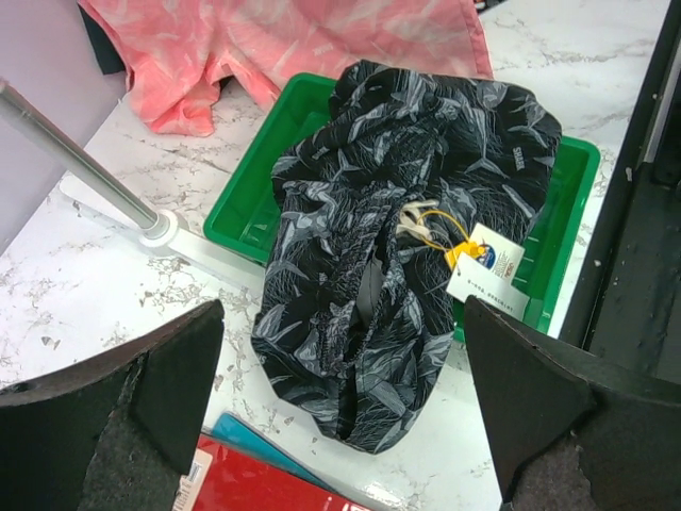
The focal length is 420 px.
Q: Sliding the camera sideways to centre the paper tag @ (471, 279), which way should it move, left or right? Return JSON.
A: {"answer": "right"}
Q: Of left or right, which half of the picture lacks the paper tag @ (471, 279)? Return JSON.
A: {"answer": "left"}
